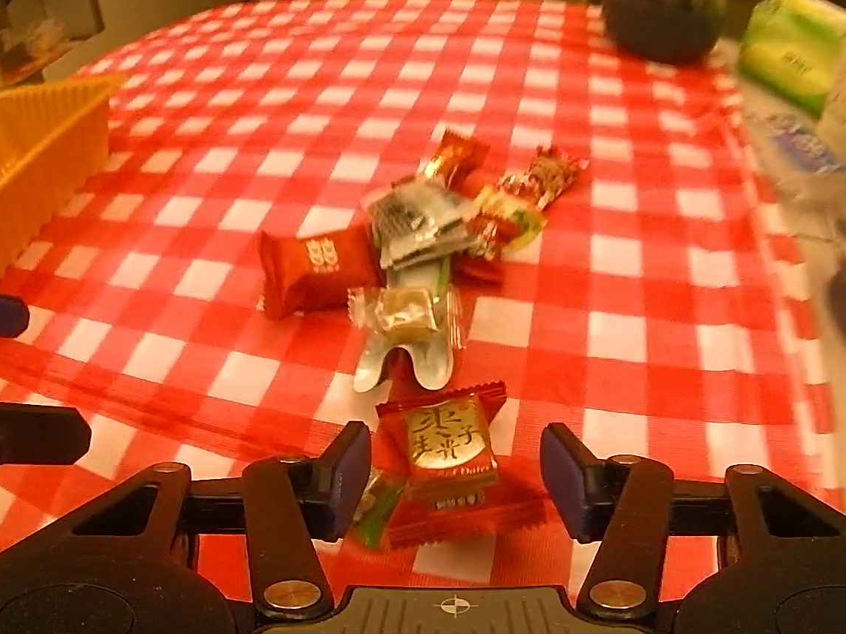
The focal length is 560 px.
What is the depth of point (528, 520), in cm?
17.4
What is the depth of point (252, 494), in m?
0.08
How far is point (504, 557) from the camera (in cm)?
18.4
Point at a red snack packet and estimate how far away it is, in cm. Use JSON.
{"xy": [313, 272], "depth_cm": 25.5}
